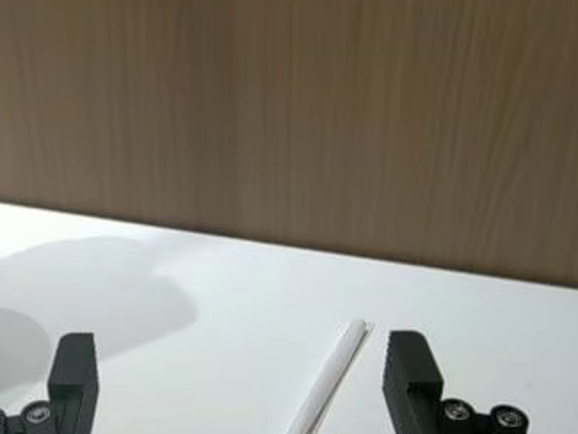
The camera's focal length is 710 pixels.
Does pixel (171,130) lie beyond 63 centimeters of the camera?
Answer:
No.
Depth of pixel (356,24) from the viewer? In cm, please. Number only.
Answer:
39.5
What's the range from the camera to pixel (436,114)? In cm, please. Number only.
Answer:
41.0
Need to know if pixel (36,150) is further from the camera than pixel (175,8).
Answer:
Yes.
